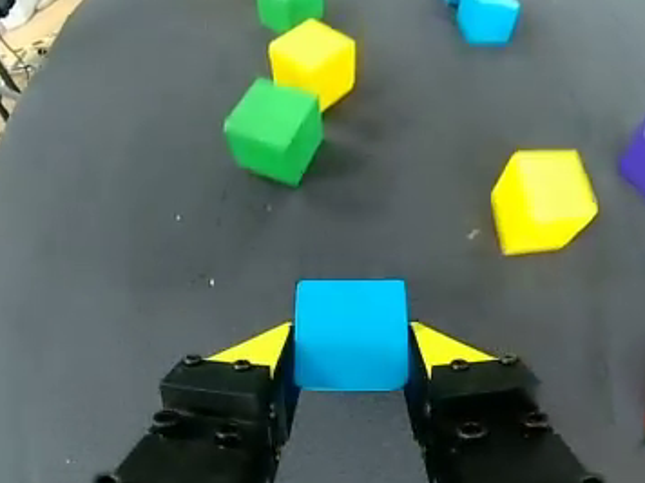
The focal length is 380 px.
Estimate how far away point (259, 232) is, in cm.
15.4
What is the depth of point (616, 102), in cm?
20.8
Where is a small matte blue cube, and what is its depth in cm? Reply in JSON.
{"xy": [350, 324], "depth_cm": 9.4}
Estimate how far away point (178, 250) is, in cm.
14.8
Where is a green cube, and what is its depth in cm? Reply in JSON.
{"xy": [274, 131], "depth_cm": 14.4}
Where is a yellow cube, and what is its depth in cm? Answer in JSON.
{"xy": [544, 203], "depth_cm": 13.0}
